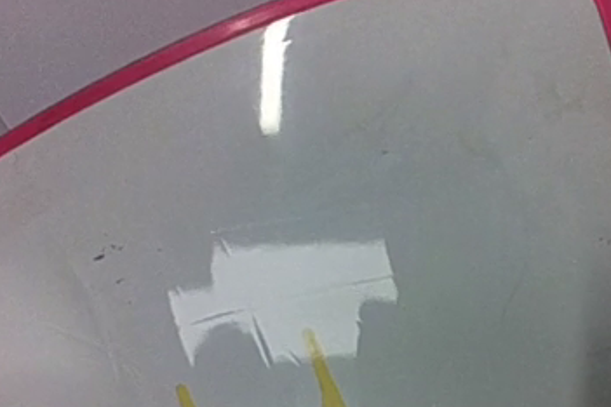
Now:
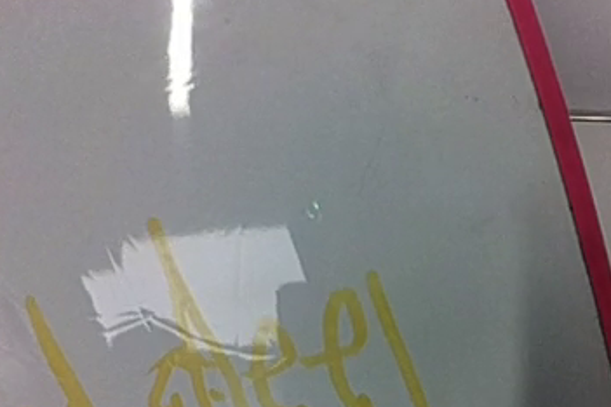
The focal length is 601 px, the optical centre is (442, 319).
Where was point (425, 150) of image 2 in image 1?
[558, 284]
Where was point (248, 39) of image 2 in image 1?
[403, 173]
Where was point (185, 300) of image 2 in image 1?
[335, 400]
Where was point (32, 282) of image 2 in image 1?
[185, 372]
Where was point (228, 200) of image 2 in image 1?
[381, 318]
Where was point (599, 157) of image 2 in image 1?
out of view
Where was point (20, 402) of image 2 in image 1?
out of view
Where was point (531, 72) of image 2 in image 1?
out of view
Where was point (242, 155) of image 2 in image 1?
[396, 279]
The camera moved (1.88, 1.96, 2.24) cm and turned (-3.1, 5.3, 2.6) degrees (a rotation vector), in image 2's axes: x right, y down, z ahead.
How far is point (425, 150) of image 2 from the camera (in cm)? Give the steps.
Same point in image 1: (558, 284)
Lens distortion: small
With the camera's turn undone = (558, 284) rotated by (3.1, -5.3, -2.6) degrees = (499, 248)
Disparity in y = 248 - 150 = 98 px
Pixels from centre = 248 - 319 = -71 px
Depth = (focal length * move down - pixels from centre * move ahead) / disparity = (601 * 1.96 - (-71) * 2.24) / 98 = (1177.96 - (-159.04)) / 98 = 1337 / 98 = 13.6 cm
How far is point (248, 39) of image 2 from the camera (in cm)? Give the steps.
Same point in image 1: (403, 173)
Lens distortion: too large to triangulate
Depth ≈ 11.9 cm
